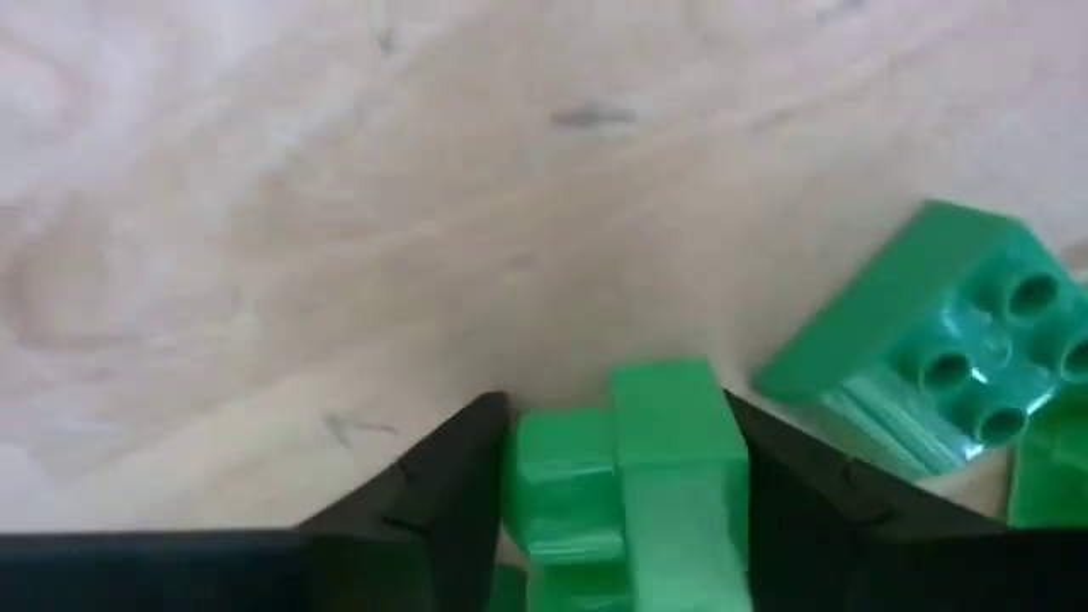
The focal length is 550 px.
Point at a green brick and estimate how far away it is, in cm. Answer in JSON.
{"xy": [942, 347], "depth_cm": 8.4}
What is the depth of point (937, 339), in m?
0.085
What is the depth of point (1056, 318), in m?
0.086
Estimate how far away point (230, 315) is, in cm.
9.3
